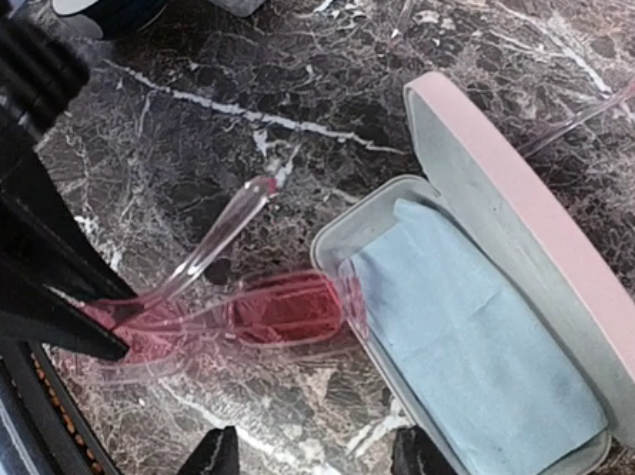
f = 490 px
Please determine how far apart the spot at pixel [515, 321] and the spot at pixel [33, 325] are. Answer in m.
The distance separating the spot at pixel [515, 321] and the spot at pixel [33, 325] is roughly 0.183 meters.
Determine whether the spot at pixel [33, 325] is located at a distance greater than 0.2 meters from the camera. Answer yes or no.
No
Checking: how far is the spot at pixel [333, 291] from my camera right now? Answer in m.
From the lens, the spot at pixel [333, 291] is about 0.235 meters away.
